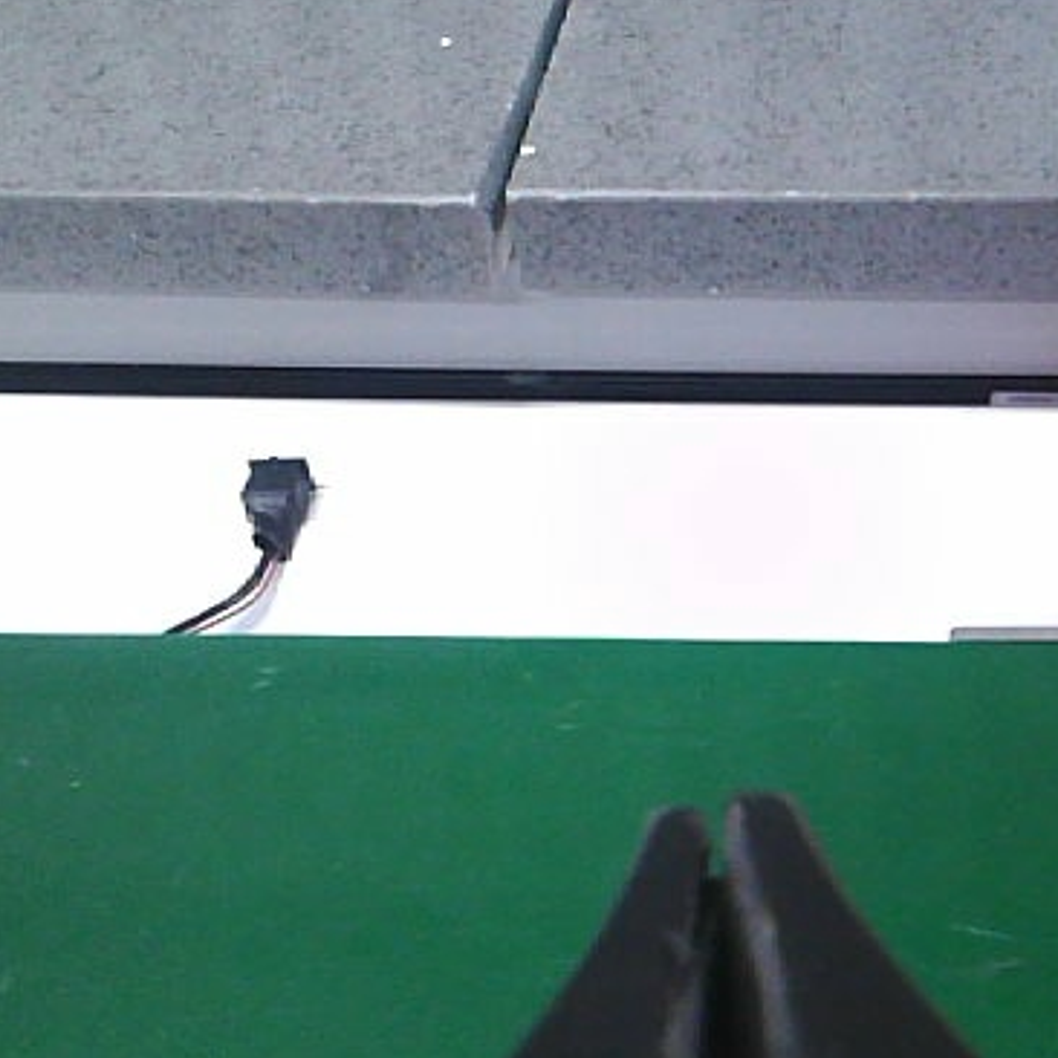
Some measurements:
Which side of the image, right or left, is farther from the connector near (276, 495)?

right

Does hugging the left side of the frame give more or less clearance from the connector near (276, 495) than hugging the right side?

less

